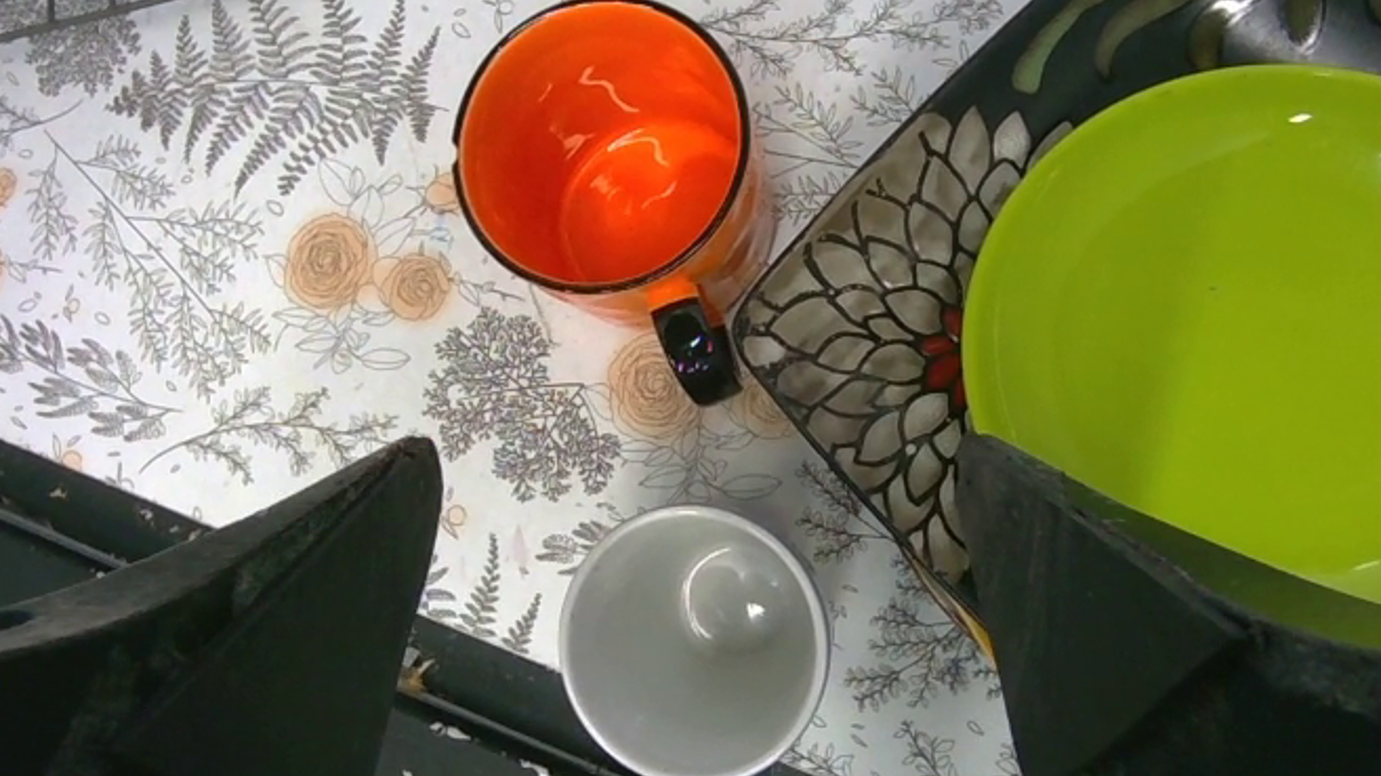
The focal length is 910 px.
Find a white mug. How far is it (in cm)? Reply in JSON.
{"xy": [694, 642], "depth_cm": 27.9}
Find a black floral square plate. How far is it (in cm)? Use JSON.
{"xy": [873, 327], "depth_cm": 26.0}
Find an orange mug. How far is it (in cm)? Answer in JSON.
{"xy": [604, 148], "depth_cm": 33.7}
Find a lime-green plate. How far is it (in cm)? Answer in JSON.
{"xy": [1272, 316], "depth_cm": 23.3}
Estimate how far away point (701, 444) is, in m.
0.324
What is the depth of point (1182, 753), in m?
0.080
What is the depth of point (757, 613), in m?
0.290
